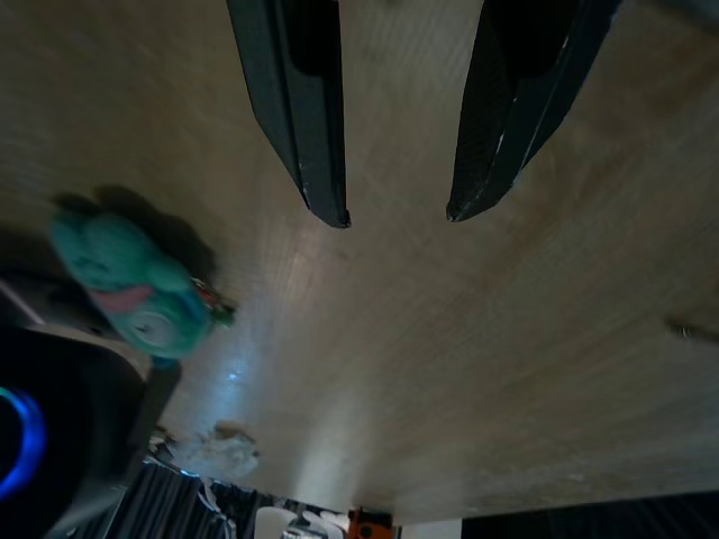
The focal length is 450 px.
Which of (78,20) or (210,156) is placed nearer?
(78,20)

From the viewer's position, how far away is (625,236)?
7.11 inches

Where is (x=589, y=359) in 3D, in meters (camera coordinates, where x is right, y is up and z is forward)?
(0.136, -0.048, 0.266)

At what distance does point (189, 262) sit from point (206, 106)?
0.351 feet

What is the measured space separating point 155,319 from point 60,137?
92mm

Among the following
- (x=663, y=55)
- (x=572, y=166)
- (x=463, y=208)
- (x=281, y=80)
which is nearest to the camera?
(x=281, y=80)

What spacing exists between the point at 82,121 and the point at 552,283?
21.2cm

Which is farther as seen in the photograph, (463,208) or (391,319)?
(391,319)

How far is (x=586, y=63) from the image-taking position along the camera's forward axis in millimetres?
68

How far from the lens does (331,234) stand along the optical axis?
0.687 ft

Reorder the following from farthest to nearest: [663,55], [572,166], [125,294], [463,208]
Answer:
[125,294]
[572,166]
[663,55]
[463,208]

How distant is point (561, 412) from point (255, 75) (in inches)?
13.54

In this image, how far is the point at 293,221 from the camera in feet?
0.679

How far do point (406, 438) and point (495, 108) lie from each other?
438 mm

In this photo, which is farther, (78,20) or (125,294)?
(125,294)

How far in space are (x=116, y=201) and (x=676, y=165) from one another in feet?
0.753

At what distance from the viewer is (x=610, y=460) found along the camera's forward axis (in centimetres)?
42.0

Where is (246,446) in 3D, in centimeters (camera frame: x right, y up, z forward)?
(-15.1, -22.7, 60.8)

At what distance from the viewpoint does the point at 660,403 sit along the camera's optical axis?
0.987 ft

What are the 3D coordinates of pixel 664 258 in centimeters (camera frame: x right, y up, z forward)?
(12.8, 0.8, 18.8)

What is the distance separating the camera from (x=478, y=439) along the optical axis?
1.407 ft

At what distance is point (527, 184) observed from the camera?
0.167 m

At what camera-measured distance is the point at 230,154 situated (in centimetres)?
17.9
